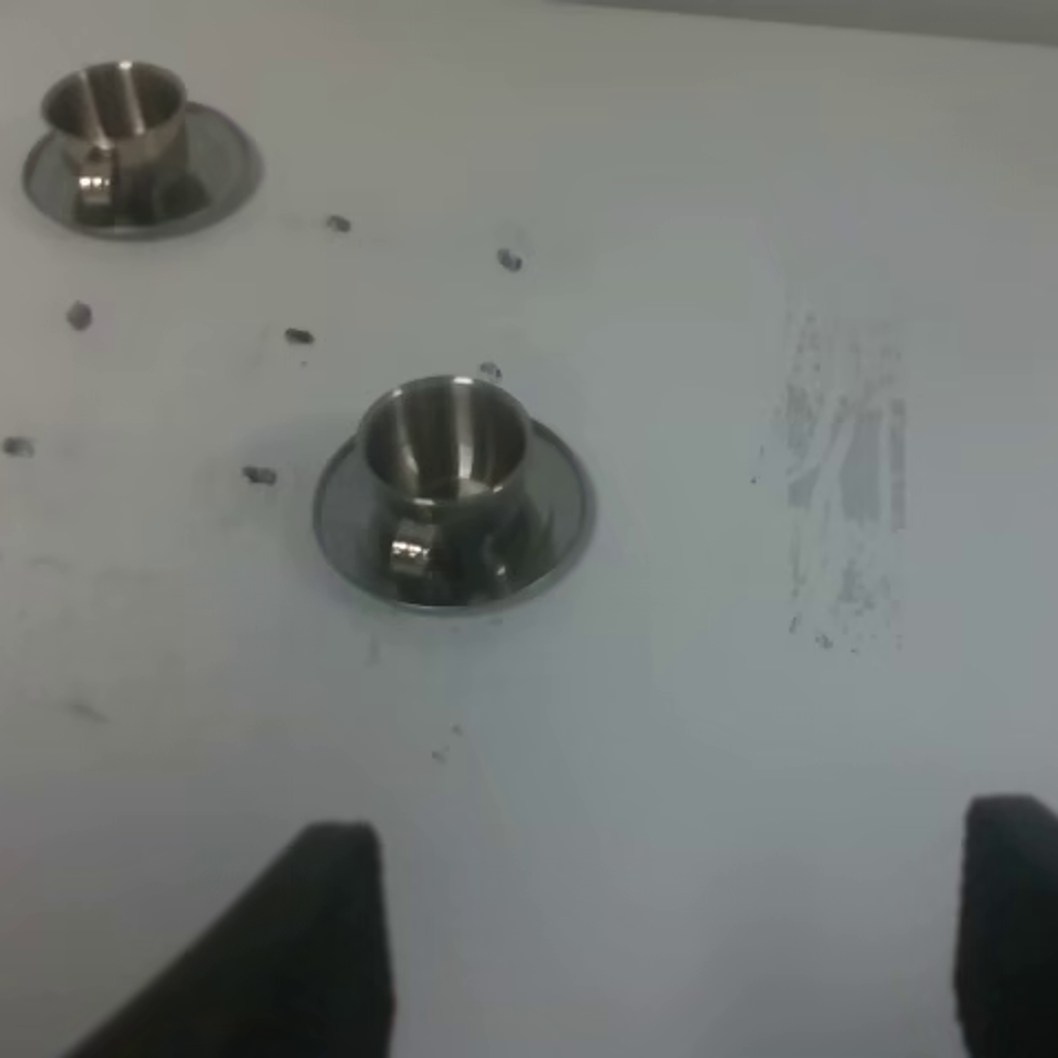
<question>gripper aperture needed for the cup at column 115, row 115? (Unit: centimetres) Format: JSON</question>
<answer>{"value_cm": 4.9}</answer>
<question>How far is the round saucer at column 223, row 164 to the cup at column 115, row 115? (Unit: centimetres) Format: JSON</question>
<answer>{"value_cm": 4.7}</answer>
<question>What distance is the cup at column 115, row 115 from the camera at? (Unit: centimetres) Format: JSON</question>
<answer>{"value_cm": 57.5}</answer>
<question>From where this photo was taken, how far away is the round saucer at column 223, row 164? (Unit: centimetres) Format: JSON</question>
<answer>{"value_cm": 58.8}</answer>
